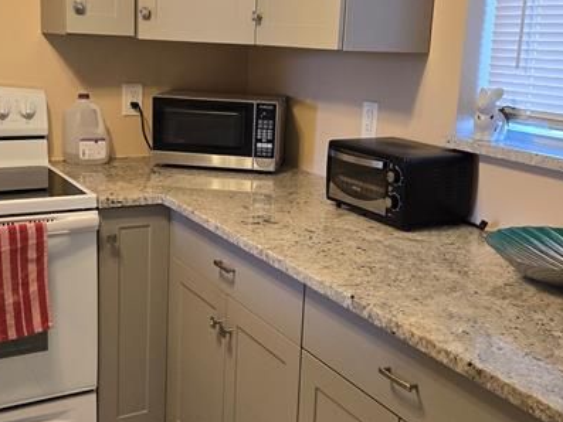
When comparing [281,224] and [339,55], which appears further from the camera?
[339,55]

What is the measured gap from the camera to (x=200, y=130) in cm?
261

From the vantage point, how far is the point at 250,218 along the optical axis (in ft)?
6.57

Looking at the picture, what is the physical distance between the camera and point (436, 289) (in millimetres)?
1503

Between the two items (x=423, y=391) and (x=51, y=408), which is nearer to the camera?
(x=423, y=391)

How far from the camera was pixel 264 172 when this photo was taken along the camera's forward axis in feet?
8.54

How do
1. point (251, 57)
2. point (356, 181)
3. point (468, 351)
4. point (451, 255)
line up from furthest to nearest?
1. point (251, 57)
2. point (356, 181)
3. point (451, 255)
4. point (468, 351)

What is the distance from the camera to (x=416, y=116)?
2.24 m

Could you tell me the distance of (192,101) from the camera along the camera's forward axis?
2586 millimetres

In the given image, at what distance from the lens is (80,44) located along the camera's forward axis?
2674mm

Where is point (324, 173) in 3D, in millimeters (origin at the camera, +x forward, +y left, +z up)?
(2647, -158, 141)

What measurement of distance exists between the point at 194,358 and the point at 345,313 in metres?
0.84

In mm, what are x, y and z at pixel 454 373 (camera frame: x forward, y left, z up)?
(1243, -300, -281)

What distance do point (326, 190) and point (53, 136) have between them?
3.67ft

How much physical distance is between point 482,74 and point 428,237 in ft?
1.77

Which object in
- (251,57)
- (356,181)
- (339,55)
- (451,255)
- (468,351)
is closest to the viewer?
(468,351)

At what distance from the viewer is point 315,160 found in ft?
8.84

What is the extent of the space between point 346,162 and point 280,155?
0.60 meters

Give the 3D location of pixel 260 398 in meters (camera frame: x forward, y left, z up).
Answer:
(1.87, 0.06, -0.49)

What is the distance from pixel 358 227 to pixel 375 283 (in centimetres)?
48

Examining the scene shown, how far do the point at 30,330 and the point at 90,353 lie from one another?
24 cm

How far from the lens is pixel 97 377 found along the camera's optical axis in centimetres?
226

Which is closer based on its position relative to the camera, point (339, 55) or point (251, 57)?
point (339, 55)
